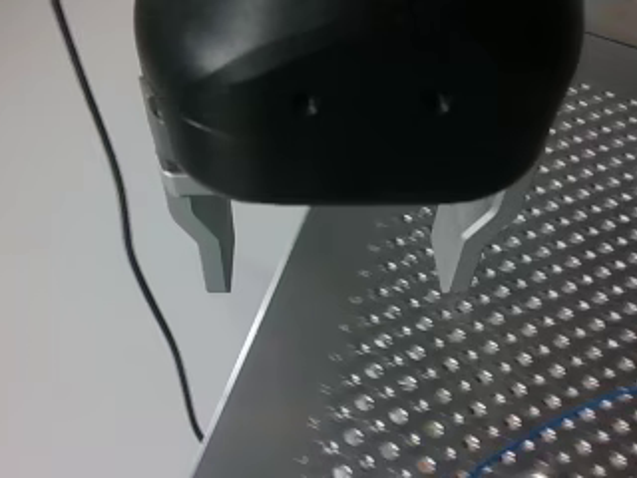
Prompt: What's the camera's distance to the spot at (576,413)? (in millimetres) Roughly is fine.
Response: approx. 348 mm

Prompt: how far apart the spot at (478,293) and the spot at (500,241)
(in millimetres) Roughly is fine.
Response: approx. 44 mm

Prompt: the depth at the spot at (315,411)? (in millimetres) Roughly is fine.
Response: approx. 329 mm

Prompt: I'd like to know the distance between the spot at (100,76) and the spot at (421,345). (in millimetres) Roughly is fine.
Response: approx. 341 mm

Prompt: Estimate depth: the spot at (100,76). (in millimetres) Roughly is fine.
Response: approx. 498 mm

